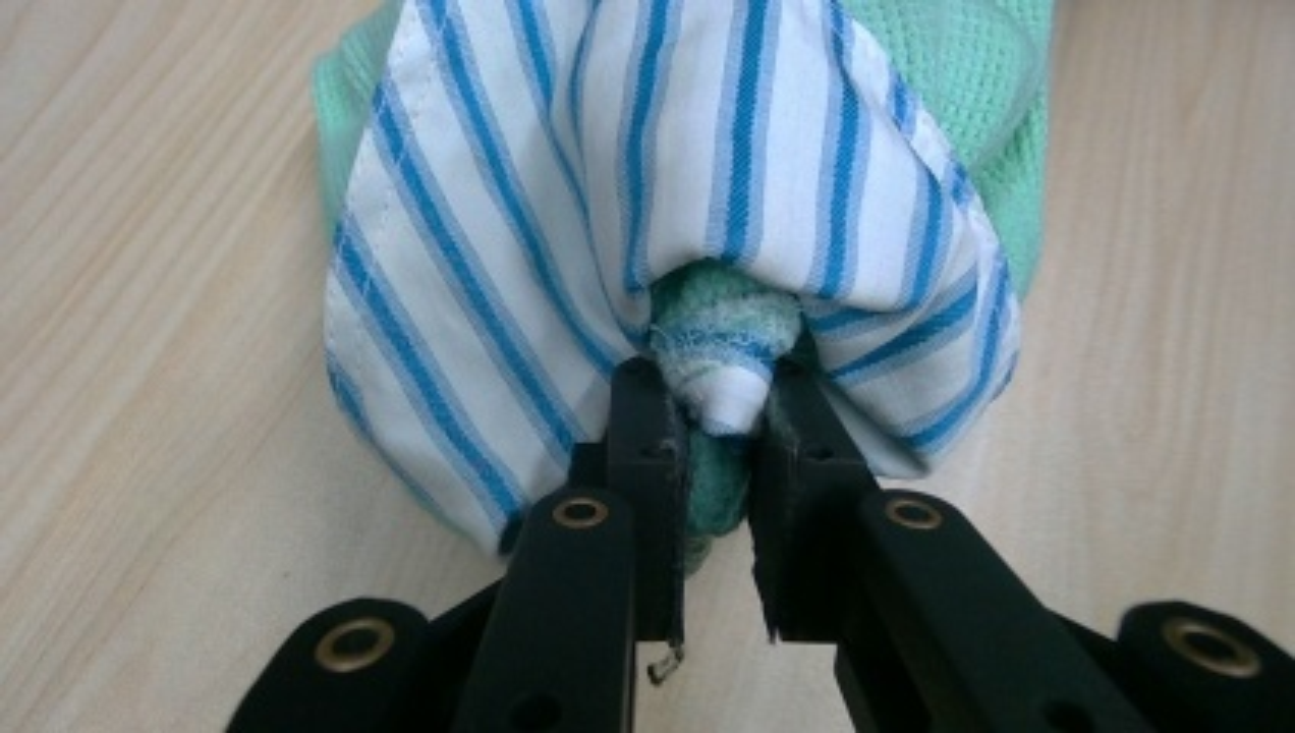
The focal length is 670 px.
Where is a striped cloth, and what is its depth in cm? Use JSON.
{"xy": [612, 200], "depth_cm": 8.8}
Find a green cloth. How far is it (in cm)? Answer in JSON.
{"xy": [725, 306], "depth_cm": 8.9}
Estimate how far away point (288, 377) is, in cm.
14.8
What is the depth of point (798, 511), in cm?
7.7
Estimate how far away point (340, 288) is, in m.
0.10
